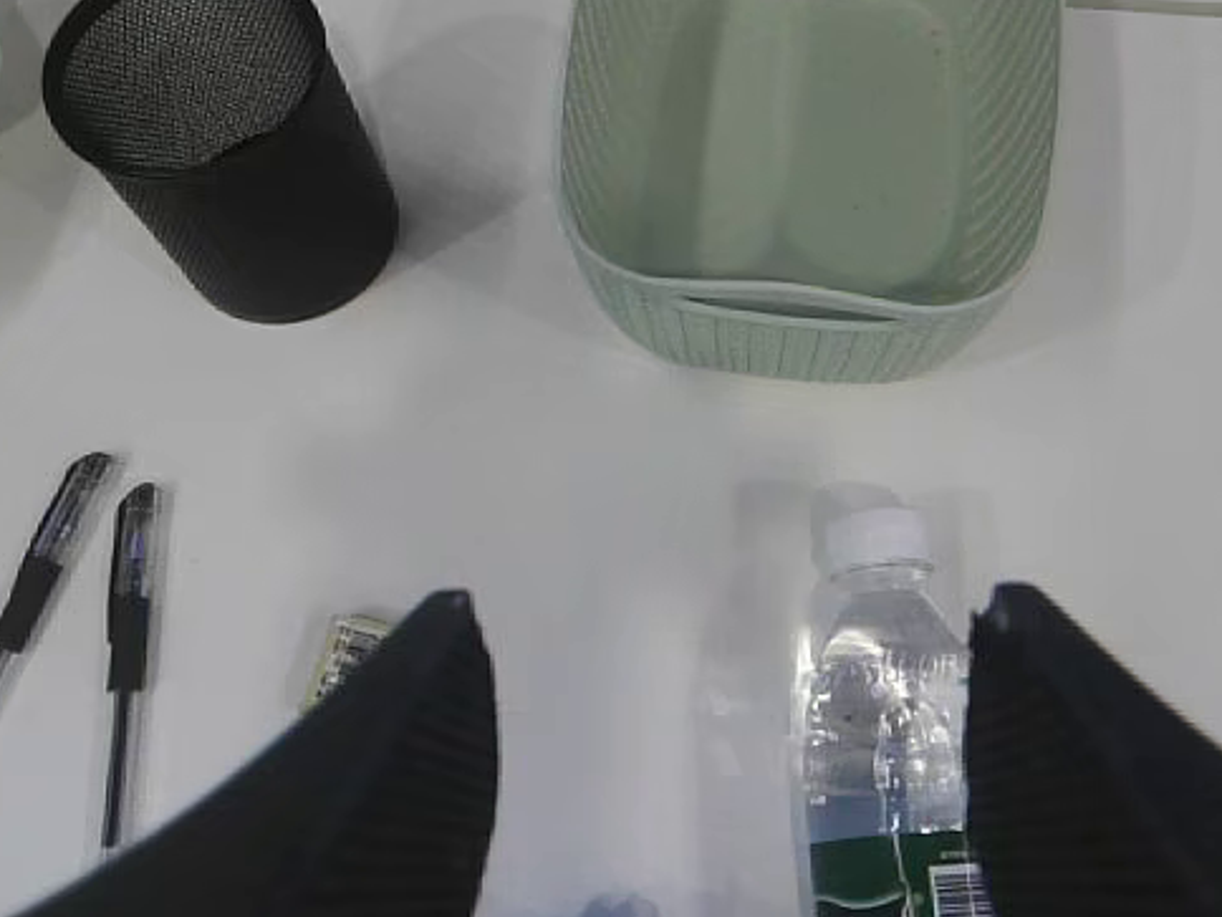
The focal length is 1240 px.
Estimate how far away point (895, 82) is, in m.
0.495
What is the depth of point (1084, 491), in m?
0.431
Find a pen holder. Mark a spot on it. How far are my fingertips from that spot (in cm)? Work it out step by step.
Where the fingertips would meet: pixel (724, 624), depth ≈ 12.1 cm
Pen holder: pixel (193, 82), depth ≈ 43.1 cm
Forward = object depth - fingertip depth = 43.1 - 12.1 = 31.0 cm
Right of the fingertips ≈ -18.6 cm
Down from the fingertips ≈ -12.3 cm
Total distance = sqrt(forward^2 + right^2 + down^2) = sqrt(31.0^2 + (-18.6)^2 + (-12.3)^2) = 38.2 cm
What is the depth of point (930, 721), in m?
0.350
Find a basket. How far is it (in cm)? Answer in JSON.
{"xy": [816, 51], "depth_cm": 50.0}
